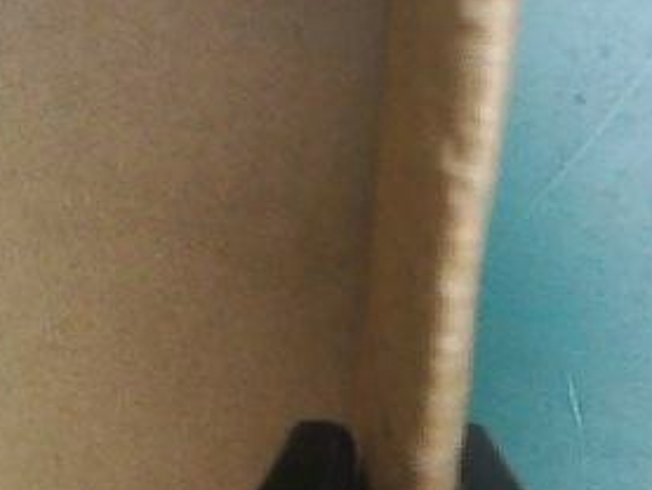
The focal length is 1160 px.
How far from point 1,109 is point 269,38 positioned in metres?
0.043

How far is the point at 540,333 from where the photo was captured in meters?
0.215

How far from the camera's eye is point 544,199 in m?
0.211

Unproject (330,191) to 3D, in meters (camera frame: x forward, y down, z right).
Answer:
(0.173, -0.008, 0.001)

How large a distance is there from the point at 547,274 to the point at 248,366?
0.204ft

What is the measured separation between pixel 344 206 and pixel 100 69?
0.042 meters

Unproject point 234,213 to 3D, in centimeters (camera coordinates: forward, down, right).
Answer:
(17.7, -0.5, -1.4)

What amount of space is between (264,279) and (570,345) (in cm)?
6.6

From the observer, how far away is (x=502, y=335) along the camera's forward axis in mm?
215

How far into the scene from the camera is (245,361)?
183mm

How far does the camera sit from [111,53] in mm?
173

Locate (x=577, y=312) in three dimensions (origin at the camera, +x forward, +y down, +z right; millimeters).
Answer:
(213, 12, 46)

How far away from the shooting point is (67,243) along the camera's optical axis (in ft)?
0.603

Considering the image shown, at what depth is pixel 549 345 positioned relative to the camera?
0.215 metres

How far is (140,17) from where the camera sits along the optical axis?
0.562 feet

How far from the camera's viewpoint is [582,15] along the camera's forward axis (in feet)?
0.678
